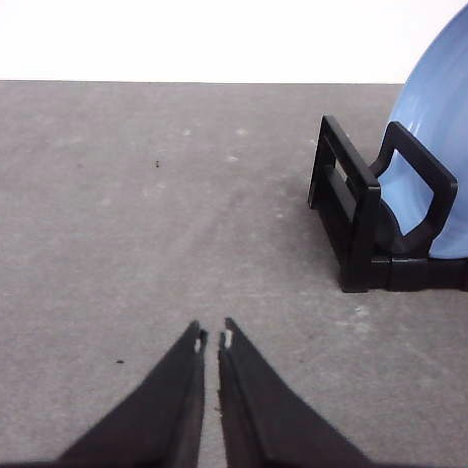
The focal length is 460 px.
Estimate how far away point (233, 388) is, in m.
0.090
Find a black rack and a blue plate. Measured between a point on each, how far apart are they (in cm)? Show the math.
Black rack: pixel (378, 257), depth: about 30.7 cm
Blue plate: pixel (459, 102), depth: about 37.0 cm
Offset across the image: about 14.8 cm
Depth offset = 37.0 - 30.7 = 6.3 cm
Straight-line distance = sqrt(offset across the image^2 + depth offset^2) = sqrt(14.8^2 + 6.3^2) = 16.1 cm
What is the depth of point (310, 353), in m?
0.264
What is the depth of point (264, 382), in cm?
9.1
